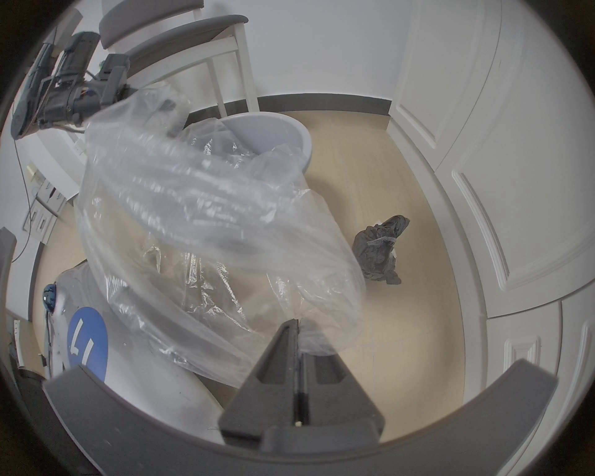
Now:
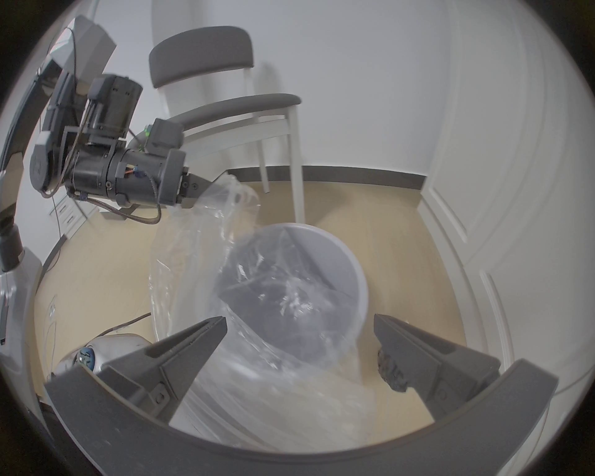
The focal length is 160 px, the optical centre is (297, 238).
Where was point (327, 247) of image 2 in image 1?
[274, 128]
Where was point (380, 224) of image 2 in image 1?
[346, 142]
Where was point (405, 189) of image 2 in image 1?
[373, 115]
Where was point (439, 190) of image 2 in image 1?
[406, 105]
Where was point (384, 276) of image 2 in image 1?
[351, 185]
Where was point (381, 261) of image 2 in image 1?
[348, 172]
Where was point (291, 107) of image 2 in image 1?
[237, 25]
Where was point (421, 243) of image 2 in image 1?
[390, 158]
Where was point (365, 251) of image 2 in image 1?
[331, 164]
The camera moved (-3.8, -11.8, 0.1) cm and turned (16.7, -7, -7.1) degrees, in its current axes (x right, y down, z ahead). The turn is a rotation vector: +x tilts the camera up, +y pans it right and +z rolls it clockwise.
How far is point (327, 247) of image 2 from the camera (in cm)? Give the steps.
In image 1: (274, 128)
Lens distortion: too large to triangulate
Depth ≈ 26.1 cm
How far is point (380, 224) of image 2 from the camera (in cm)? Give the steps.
In image 1: (346, 142)
Lens distortion: too large to triangulate
Depth ≈ 60.7 cm
